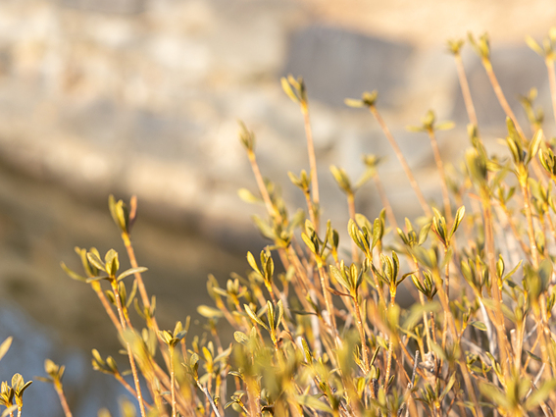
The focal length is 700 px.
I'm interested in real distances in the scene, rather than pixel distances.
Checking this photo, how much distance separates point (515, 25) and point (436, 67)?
2.57ft

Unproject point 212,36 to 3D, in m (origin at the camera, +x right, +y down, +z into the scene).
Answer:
(-0.57, -1.50, 6.01)

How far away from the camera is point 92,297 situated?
5.26 metres

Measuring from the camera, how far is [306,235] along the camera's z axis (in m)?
1.16

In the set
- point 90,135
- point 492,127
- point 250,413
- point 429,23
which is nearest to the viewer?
point 250,413

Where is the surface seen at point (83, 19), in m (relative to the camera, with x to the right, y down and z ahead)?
(-1.98, -1.93, 7.00)

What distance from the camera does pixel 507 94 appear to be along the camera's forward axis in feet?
15.0

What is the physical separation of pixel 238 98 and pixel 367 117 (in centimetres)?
119

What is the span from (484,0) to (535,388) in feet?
16.2

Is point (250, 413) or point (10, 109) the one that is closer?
point (250, 413)

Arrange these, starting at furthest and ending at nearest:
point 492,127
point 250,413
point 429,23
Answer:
1. point 429,23
2. point 492,127
3. point 250,413

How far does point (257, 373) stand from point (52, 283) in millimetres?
4914

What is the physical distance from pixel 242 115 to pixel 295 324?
4.33m

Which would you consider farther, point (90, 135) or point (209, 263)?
point (90, 135)

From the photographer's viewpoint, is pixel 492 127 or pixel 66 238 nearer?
pixel 492 127

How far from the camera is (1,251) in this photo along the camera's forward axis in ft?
19.8

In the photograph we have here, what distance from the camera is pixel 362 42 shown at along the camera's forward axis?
5272 millimetres

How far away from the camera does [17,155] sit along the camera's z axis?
7244mm

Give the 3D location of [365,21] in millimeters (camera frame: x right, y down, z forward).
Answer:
(745, -1600, 5890)

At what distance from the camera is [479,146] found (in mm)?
1373

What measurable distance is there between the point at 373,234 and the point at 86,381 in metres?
3.70

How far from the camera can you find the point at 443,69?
5.03 metres

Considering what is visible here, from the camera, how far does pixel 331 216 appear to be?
5270 mm
